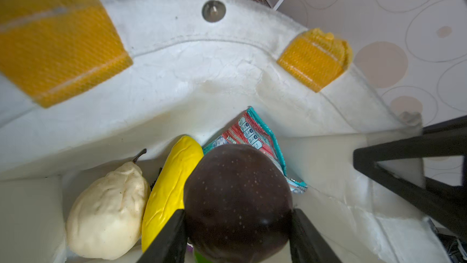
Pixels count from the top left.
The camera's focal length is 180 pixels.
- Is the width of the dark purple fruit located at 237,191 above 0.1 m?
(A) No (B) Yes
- A
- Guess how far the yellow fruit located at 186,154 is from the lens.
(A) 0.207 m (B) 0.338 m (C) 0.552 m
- A
